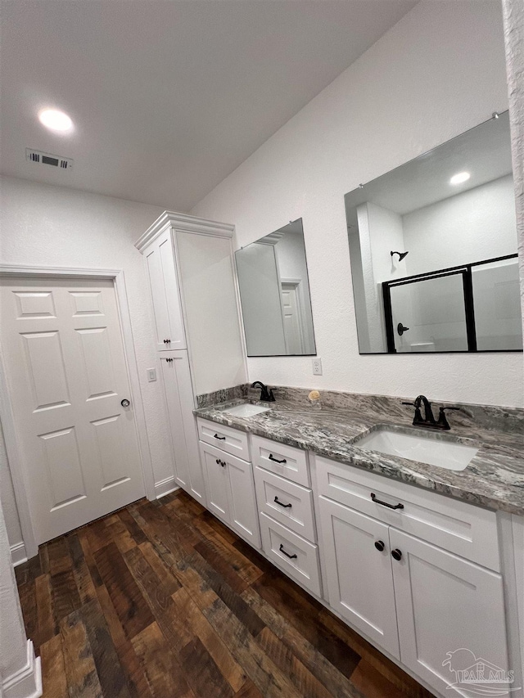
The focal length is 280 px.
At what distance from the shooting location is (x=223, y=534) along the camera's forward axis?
201 cm

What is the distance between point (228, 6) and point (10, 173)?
1.83 metres

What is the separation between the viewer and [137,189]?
2395 mm

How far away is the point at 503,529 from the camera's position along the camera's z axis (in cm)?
79

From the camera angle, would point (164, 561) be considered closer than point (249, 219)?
Yes

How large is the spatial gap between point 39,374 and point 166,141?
191 centimetres

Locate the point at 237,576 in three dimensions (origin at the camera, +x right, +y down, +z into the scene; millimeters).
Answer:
(-142, 1335, 1645)

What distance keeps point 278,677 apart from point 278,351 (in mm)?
1678

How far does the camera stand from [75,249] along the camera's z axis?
2279mm

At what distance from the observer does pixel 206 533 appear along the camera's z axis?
2043 mm

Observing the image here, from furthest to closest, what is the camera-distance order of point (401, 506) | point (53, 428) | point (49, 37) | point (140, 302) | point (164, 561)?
point (140, 302) > point (53, 428) > point (164, 561) > point (49, 37) > point (401, 506)

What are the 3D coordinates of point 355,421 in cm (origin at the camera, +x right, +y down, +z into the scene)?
(51, 39, 151)

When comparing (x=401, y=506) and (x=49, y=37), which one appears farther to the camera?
(x=49, y=37)

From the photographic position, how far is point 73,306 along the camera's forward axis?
2295 millimetres

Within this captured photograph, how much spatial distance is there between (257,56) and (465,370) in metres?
1.82

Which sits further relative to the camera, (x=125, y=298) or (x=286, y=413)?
(x=125, y=298)

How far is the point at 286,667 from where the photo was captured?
118 centimetres

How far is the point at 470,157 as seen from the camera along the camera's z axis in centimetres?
118

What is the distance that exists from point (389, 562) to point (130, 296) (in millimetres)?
2560

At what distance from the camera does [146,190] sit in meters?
2.43

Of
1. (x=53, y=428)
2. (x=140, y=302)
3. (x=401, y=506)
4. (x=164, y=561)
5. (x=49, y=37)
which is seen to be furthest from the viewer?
(x=140, y=302)

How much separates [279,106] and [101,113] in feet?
3.41

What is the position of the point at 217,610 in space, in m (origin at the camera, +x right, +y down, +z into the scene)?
(-0.23, 1.36, 1.46)
